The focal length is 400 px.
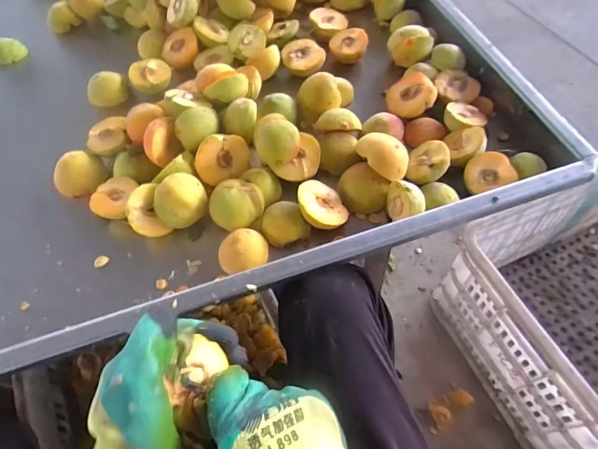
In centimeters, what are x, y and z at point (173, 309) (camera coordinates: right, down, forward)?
(-12.3, 8.3, 39.5)

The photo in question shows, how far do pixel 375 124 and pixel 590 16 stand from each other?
1.229 meters

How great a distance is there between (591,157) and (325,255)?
0.324 m

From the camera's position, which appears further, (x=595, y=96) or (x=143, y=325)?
(x=595, y=96)

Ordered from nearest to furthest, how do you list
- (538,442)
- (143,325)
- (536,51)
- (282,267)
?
(143,325)
(282,267)
(538,442)
(536,51)

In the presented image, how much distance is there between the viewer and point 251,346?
627 millimetres

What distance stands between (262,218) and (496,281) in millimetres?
351

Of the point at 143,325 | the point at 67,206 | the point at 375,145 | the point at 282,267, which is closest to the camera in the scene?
the point at 143,325

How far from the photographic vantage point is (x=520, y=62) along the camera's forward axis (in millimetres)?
1216

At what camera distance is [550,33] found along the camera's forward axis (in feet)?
4.397

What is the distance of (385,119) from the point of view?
1.750 feet

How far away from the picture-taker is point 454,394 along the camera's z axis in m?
0.745

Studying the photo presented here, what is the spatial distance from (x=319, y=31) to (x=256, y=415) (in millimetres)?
590

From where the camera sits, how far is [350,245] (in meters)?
0.416

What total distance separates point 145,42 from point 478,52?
1.748 feet

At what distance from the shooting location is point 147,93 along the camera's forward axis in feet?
2.029

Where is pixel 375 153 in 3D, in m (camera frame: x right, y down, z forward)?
(0.090, -0.084, 0.477)

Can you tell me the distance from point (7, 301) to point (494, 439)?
0.814 meters

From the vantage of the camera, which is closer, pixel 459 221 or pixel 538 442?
pixel 459 221

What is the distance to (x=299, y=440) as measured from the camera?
246 mm

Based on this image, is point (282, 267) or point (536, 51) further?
point (536, 51)

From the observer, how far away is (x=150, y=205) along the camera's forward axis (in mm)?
477

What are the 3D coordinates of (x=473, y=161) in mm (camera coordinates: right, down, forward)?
(209, -75, 480)
